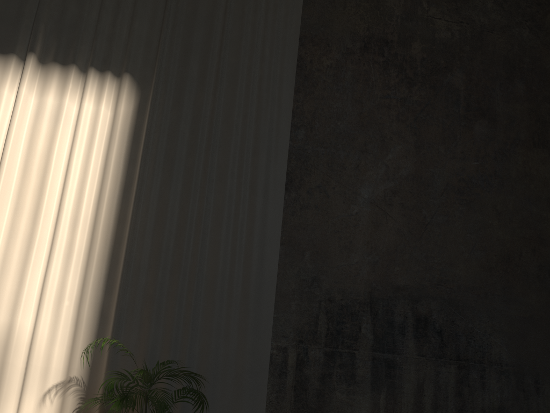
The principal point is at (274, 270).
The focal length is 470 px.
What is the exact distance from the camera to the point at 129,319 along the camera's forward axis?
4.81 meters

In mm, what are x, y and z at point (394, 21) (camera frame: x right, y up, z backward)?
(1592, 3308, -6288)

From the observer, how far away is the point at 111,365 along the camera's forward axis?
4.62 m

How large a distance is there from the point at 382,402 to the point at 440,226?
7.27ft

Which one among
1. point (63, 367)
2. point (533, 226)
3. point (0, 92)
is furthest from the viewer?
point (533, 226)

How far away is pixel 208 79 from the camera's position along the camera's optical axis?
5.49 metres

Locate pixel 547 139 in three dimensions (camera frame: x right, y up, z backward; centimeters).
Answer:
(360, 174, -625)

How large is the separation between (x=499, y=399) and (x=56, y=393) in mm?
4752

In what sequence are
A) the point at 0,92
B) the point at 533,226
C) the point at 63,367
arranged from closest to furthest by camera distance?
the point at 63,367 → the point at 0,92 → the point at 533,226

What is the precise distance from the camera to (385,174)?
5.78m

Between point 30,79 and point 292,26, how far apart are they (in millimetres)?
3120

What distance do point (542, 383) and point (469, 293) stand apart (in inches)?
51.6

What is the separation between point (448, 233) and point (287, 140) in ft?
7.38

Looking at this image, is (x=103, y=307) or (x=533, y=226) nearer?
(x=103, y=307)

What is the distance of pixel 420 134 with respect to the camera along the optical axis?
5.97 metres

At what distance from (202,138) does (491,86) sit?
395cm

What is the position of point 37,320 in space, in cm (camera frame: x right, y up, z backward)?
(-233, -49, -463)

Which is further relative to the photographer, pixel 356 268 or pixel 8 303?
pixel 356 268

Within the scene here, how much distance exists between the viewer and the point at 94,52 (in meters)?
5.34

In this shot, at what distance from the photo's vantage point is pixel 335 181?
18.5 ft

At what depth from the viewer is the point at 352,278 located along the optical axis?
5.42 meters

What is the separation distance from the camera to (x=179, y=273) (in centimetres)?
493

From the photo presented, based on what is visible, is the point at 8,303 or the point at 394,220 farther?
the point at 394,220
